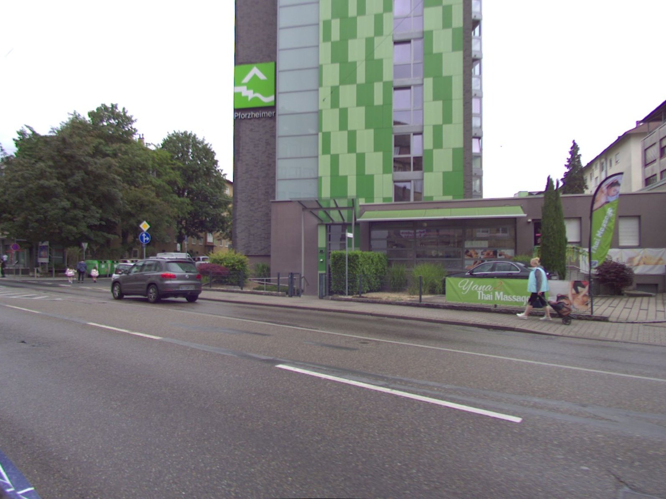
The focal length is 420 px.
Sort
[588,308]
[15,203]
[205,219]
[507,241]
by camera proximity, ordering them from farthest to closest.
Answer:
[205,219] > [15,203] > [507,241] > [588,308]

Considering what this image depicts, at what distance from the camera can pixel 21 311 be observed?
1205cm

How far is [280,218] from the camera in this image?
24631 mm

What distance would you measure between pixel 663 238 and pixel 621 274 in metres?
3.43

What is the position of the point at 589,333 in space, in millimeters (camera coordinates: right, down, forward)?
(5807, 1851, 9604)

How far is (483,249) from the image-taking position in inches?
784

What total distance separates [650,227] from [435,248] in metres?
9.36

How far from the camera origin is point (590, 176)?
73856mm

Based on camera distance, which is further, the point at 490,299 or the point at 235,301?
the point at 235,301

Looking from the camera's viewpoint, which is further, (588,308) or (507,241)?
(507,241)

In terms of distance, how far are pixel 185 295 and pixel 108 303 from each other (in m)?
4.02

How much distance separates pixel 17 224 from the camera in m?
40.0

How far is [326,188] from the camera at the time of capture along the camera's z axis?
24133 mm

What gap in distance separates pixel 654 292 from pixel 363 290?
39.6ft

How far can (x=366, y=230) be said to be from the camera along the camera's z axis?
21476mm

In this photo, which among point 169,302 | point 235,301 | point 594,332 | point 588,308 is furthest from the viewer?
point 235,301

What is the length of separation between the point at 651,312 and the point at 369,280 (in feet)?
31.9

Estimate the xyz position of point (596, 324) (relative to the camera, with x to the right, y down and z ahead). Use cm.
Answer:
(671, 185, 1077)

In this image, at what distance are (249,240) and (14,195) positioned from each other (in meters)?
22.9

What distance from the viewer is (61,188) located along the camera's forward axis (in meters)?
36.9

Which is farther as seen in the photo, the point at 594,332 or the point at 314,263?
the point at 314,263

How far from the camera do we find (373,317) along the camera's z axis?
488 inches

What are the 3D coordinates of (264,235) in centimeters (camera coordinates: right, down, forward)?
(-445, -92, 2690)
